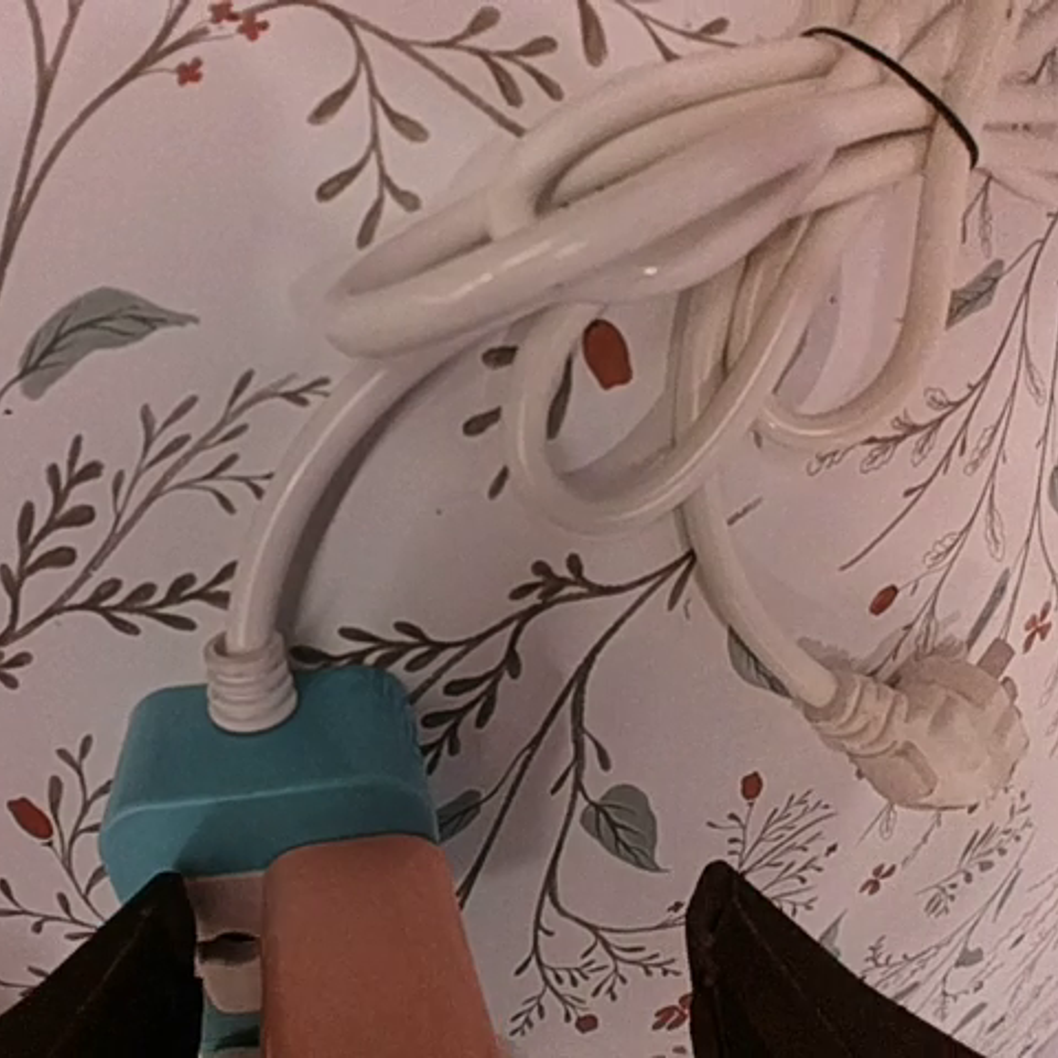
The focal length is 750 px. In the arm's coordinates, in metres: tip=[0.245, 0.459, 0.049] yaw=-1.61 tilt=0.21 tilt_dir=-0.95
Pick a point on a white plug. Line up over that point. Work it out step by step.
White plug: at (935, 737)
Going straight down, the gripper lands at: (440, 911)
Offset right in the picture ~ 0.102 m
Offset up in the picture ~ -0.001 m
Picture right, in the arm's axes = (cos(yaw), sin(yaw)) = (cos(-1.61), sin(-1.61)) = (-0.039, -0.999)
Picture up, in the arm's axes = (-sin(yaw), cos(yaw)) = (0.999, -0.039)
Move = offset right * picture right + offset up * picture up = 0.102 * (-0.039, -0.999) + (-0.001) * (0.999, -0.039) = (-0.005, -0.102) m
New position = tip + move = (0.245, 0.459) + (-0.005, -0.102) = (0.240, 0.357) m
Length of the move = sqrt((-0.005)**2 + (-0.102)**2) = 0.102 m
Lined up before the move (within 0.02 m)? 0.102 >= 0.02, so no
